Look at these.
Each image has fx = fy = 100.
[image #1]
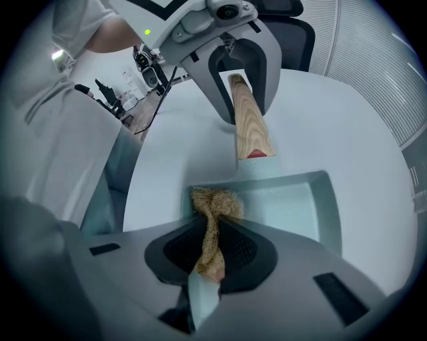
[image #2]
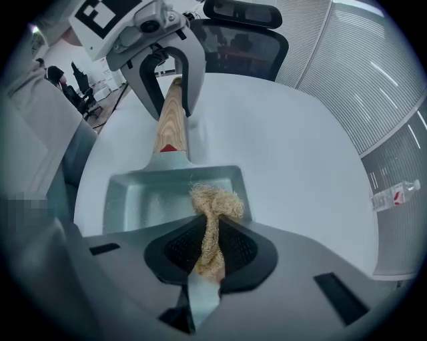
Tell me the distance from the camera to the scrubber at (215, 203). 11.0 centimetres
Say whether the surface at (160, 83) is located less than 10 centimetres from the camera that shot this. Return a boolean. false
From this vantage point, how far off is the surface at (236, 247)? 6.8 centimetres
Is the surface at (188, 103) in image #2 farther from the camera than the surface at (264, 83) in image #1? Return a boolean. true
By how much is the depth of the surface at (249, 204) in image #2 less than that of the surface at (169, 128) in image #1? 11.4 centimetres
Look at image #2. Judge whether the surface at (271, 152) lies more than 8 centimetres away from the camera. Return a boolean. true
